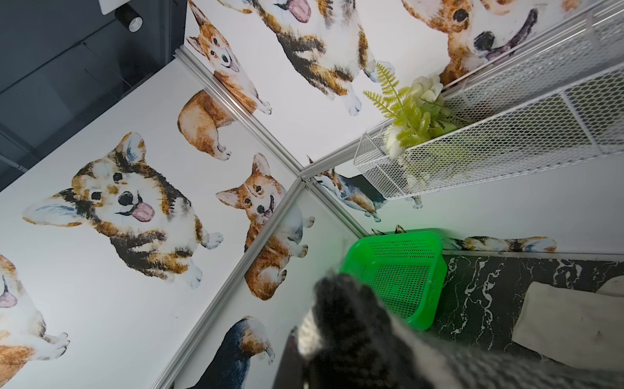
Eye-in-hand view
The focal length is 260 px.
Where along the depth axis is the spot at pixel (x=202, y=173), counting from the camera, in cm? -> 77.9 cm
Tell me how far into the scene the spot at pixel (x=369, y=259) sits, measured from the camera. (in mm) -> 983 mm
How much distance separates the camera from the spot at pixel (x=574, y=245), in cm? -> 54.1 cm
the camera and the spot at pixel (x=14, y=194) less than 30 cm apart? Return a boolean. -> false
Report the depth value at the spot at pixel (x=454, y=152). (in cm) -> 38.0 cm
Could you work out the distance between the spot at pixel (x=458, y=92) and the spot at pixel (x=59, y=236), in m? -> 0.880 m
